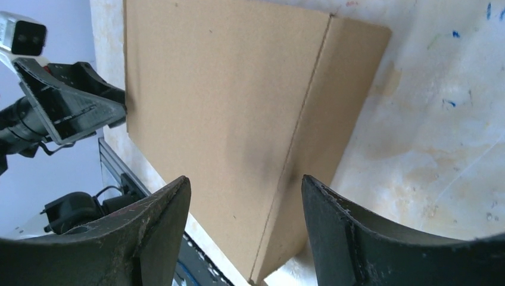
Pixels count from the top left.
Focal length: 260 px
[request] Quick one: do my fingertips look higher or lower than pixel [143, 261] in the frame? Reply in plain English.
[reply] In the frame, the fingertips appear higher than pixel [143, 261].
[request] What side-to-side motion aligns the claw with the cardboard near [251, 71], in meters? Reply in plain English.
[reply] The side offset from the fingertips to the cardboard near [251, 71] works out to 0.003 metres to the right.
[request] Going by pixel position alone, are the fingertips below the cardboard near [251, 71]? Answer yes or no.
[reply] Yes.
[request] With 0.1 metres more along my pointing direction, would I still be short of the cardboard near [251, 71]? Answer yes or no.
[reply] no
